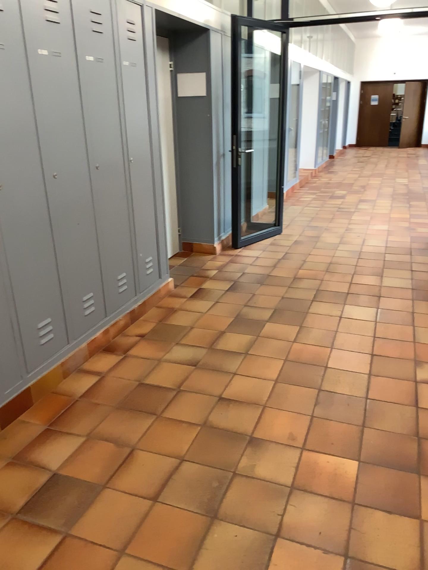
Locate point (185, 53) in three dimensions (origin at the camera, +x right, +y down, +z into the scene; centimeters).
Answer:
(-27, -214, 450)

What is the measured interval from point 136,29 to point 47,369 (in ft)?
7.51

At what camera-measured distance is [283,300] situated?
3826mm

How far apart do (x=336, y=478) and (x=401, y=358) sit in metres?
1.17

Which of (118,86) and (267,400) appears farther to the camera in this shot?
(118,86)

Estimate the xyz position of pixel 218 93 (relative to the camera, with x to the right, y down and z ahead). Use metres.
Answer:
(0.05, -1.87, 4.76)

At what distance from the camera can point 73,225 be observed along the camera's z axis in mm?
2781

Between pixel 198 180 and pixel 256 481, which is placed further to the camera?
pixel 198 180

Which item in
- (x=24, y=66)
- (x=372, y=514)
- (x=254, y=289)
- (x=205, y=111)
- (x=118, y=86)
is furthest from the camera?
(x=205, y=111)

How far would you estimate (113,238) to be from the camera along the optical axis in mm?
3225

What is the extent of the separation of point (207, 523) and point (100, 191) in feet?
6.70

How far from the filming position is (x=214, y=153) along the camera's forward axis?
4879 millimetres

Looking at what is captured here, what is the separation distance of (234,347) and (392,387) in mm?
997

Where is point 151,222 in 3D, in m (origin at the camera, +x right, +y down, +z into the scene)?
(-0.48, -0.44, 3.68)

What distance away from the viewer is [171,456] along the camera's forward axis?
2.15m

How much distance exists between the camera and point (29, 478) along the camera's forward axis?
2.04 metres

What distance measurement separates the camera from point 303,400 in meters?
2.53

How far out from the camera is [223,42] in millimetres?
4676

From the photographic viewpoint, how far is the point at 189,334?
10.8 ft

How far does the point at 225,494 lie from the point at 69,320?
144 centimetres

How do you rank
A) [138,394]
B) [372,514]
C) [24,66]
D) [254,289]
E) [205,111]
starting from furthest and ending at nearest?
[205,111] → [254,289] → [138,394] → [24,66] → [372,514]

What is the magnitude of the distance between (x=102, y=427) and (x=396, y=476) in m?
1.38

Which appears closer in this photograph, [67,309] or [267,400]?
[267,400]
